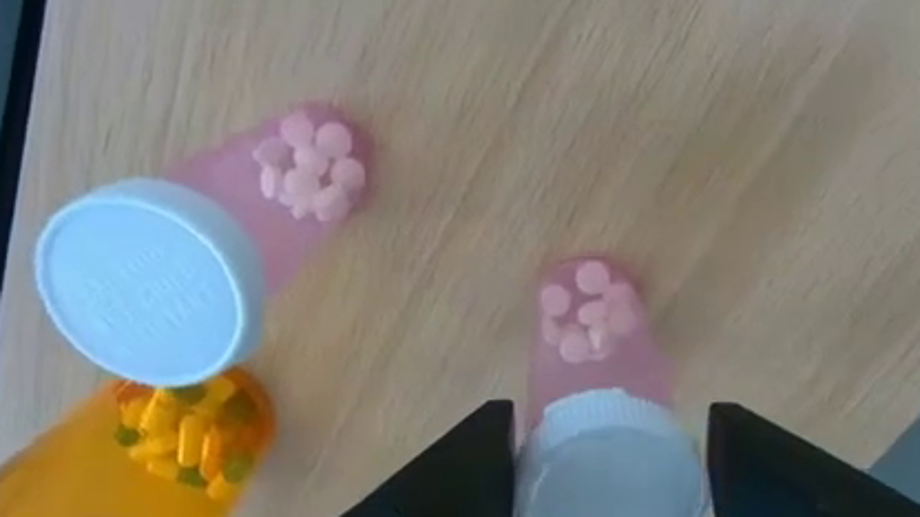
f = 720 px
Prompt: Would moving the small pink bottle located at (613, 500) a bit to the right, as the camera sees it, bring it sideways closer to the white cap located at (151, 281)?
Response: no

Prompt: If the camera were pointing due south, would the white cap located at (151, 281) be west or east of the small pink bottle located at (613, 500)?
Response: east

